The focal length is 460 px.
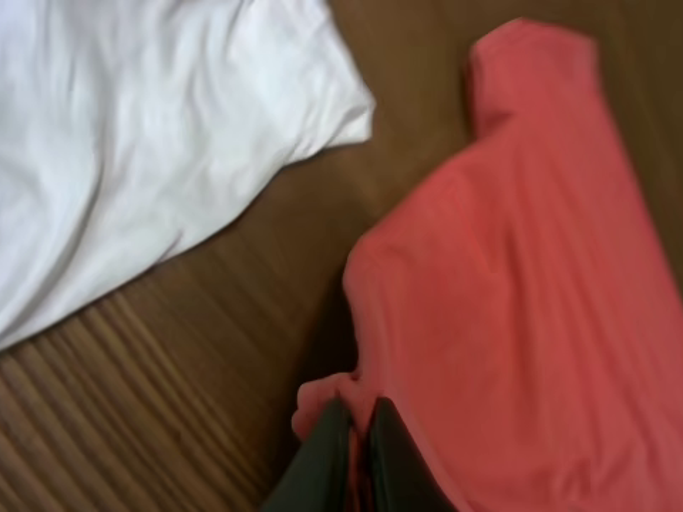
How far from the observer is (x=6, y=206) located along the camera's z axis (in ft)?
0.53

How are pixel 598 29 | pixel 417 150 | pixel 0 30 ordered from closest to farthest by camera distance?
1. pixel 0 30
2. pixel 417 150
3. pixel 598 29

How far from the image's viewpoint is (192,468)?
0.633 feet

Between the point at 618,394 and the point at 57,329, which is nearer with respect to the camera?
the point at 57,329

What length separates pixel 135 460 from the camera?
0.18 m

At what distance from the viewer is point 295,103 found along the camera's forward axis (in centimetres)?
22.3

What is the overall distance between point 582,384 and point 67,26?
36.3cm

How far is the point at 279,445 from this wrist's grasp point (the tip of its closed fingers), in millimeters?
134

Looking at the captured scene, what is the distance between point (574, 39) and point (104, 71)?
352 mm

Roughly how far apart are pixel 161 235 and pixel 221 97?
0.07m

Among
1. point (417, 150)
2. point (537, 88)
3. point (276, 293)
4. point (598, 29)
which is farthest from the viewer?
point (598, 29)

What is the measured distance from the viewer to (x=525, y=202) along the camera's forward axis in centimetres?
31.8

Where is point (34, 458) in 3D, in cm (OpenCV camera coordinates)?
(-10.8, 7.1, 16.6)

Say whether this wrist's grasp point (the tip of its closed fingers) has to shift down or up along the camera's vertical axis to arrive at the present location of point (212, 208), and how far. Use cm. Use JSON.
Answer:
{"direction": "up", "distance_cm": 5.4}

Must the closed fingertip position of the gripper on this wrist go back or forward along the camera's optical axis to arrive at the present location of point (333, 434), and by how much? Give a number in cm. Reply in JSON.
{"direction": "back", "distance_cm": 1.9}

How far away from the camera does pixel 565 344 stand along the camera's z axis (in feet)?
1.06

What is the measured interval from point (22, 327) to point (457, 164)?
0.776 feet

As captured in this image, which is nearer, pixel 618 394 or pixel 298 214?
pixel 298 214

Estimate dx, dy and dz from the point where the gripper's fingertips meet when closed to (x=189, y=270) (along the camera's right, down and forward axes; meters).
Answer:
(-0.068, -0.028, 0.104)

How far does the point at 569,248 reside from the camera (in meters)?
0.34

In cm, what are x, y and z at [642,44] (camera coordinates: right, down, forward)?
(29.7, -20.9, 43.8)

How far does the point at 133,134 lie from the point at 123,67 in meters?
0.03

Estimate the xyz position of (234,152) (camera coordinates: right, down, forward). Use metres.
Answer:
(-0.048, -0.046, 0.208)

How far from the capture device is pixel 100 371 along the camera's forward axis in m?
0.18

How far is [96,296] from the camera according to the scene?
0.18 metres

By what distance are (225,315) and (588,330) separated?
0.27m
